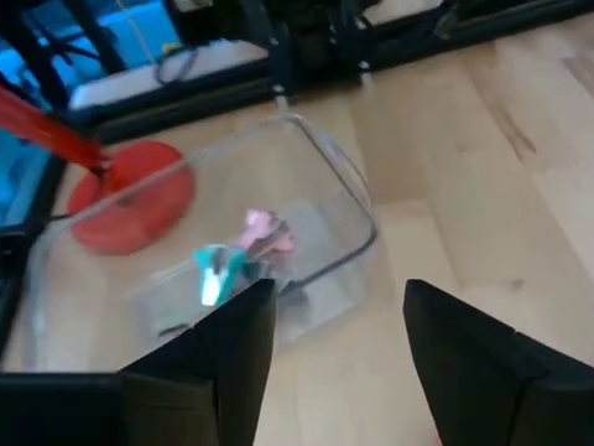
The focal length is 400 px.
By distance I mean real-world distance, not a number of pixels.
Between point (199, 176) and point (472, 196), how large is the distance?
29.7 cm

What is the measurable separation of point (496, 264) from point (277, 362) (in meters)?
0.194

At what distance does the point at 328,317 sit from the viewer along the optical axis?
0.331 metres

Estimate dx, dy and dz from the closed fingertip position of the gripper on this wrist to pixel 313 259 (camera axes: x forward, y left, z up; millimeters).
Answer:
(258, -4, -13)

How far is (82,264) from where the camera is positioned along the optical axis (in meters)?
0.436

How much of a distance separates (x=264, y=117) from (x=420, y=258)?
0.278 metres

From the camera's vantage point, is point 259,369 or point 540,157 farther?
point 540,157

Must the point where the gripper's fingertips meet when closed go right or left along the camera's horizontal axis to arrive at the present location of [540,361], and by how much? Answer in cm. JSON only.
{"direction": "right", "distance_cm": 2.7}

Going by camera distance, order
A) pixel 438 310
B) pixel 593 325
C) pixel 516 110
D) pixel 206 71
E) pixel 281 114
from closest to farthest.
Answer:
pixel 438 310 < pixel 593 325 < pixel 516 110 < pixel 281 114 < pixel 206 71

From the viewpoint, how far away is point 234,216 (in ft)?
1.387

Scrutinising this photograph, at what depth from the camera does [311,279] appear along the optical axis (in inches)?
14.00

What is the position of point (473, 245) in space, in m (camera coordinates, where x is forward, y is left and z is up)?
(0.336, -0.149, -0.019)

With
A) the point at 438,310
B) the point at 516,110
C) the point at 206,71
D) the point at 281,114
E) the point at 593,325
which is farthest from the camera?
the point at 206,71

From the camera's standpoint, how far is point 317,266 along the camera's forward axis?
362 millimetres

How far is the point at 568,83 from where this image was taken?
16.32 inches

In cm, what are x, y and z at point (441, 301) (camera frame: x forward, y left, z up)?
(8.9, -3.2, -1.8)

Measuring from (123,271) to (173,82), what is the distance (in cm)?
30.0

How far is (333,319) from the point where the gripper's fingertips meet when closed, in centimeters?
22.9

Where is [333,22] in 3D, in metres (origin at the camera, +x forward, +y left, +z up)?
(0.458, -0.042, 0.229)

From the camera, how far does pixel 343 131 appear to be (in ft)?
1.502

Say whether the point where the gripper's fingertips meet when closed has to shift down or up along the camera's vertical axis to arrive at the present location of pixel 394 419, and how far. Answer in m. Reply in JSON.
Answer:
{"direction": "down", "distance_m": 0.117}

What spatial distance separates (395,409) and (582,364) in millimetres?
244

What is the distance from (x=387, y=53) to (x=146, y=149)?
320mm

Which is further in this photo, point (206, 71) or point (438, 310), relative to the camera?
point (206, 71)

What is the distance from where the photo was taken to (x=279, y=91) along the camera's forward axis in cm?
50.9

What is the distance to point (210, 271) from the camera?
35.8 centimetres

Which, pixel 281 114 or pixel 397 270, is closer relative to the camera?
pixel 397 270
